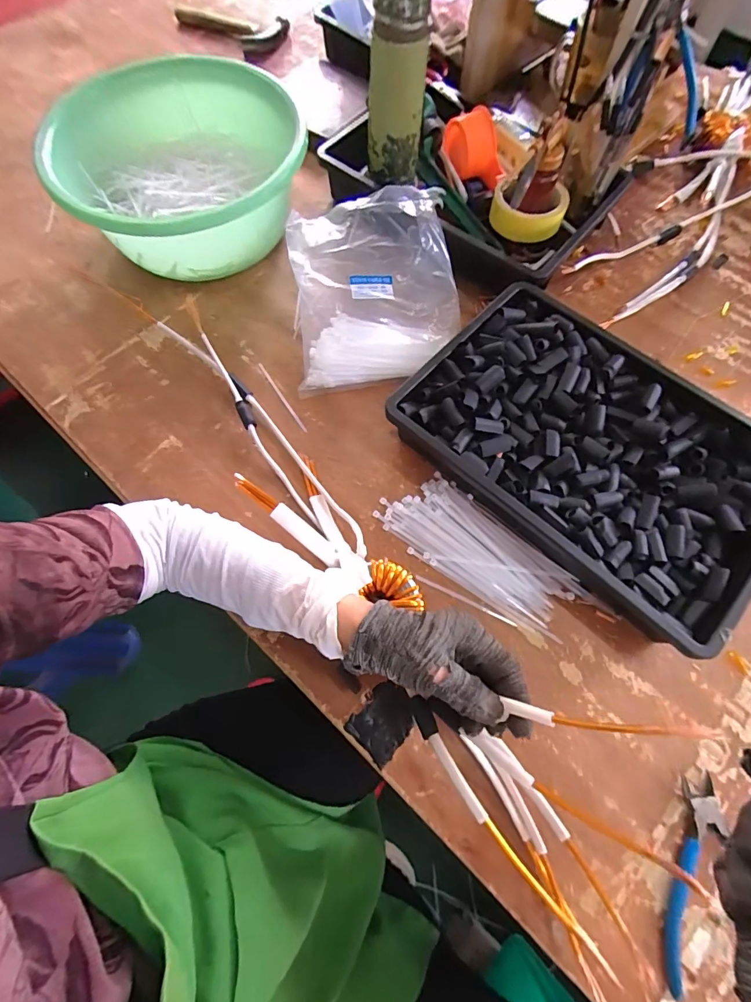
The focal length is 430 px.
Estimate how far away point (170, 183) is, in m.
0.492
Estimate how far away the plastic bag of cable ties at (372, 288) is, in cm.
52.5
